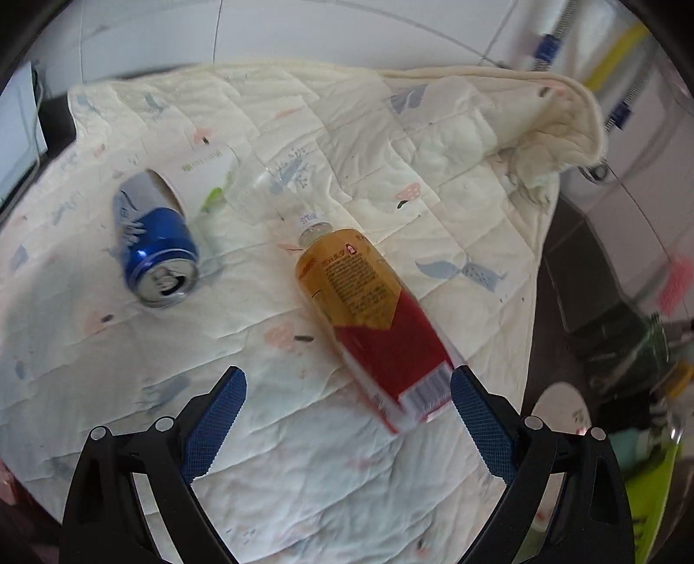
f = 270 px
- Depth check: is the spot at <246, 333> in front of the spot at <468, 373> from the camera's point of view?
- No.
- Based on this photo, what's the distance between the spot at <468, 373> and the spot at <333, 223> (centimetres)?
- 20.4 centimeters.
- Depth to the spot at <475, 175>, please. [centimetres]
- 21.9 centimeters.
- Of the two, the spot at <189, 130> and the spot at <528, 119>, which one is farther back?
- The spot at <189, 130>.
